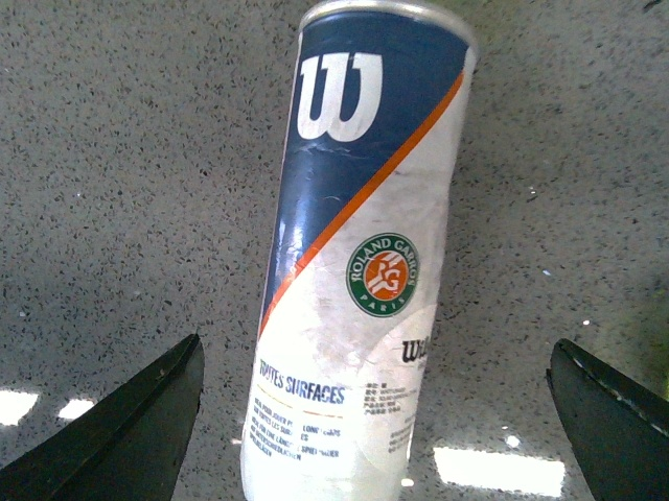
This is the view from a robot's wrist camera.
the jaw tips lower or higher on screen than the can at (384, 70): lower
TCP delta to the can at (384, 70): right 0.8 centimeters, up 5.4 centimeters and forward 7.2 centimeters
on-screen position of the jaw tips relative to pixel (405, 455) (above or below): above
